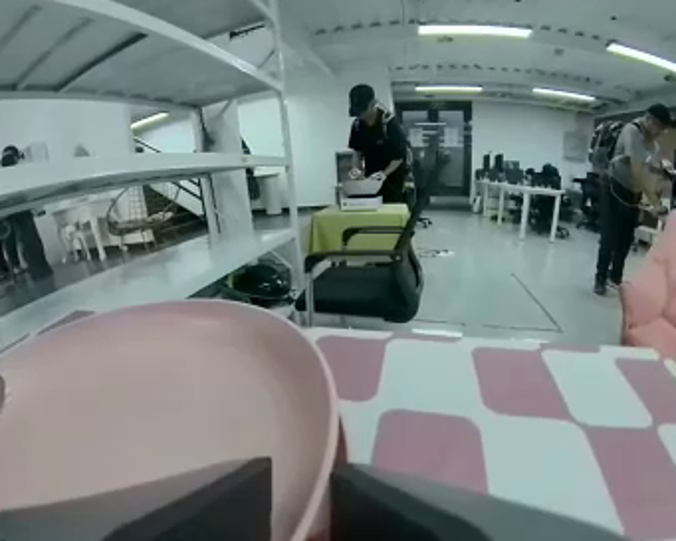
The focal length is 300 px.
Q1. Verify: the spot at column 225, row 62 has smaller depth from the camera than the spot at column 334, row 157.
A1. yes

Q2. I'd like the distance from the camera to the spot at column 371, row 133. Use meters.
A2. 2.37 metres

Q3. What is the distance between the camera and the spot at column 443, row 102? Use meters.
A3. 5.31 metres

